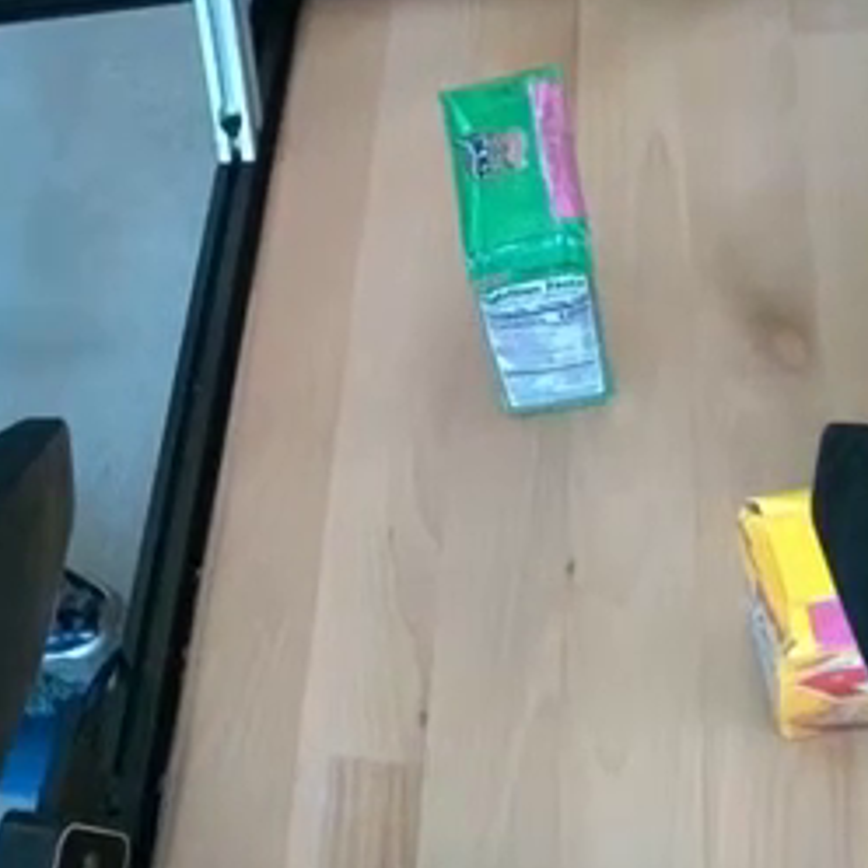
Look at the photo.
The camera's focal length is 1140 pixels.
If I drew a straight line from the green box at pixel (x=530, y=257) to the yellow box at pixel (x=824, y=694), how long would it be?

15.0 centimeters

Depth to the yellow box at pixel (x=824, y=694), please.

32.0 centimeters

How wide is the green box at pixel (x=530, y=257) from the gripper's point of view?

3.7 centimeters

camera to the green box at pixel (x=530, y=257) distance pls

34.7 centimeters

